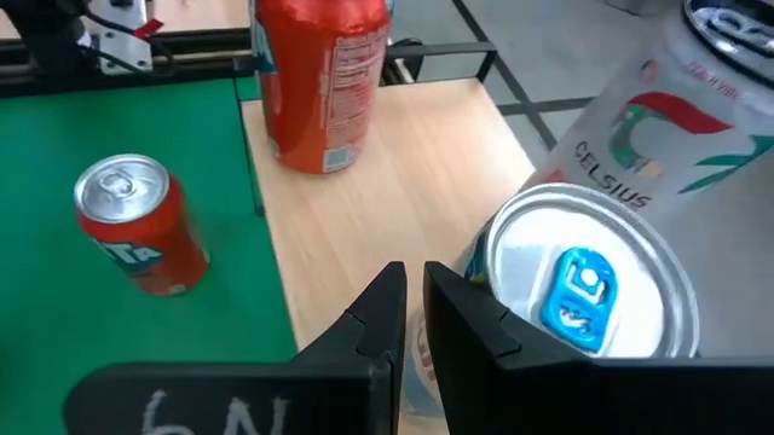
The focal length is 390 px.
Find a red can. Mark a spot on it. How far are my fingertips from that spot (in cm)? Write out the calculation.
Where the fingertips would meet: at (422, 280), depth ≈ 10.9 cm
Red can: at (321, 38), depth ≈ 16.6 cm
Ahead = object depth - fingertip depth = 16.6 - 10.9 = 5.7 cm
Right of the fingertips ≈ -3.8 cm
Down from the fingertips ≈ -9.3 cm
Distance = √(ahead² + right² + down²) = √(5.7² + (-3.8)² + (-9.3)²) = 11.6 cm
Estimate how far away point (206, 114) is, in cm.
45.1
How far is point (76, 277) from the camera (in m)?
0.334
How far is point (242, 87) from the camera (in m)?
0.480
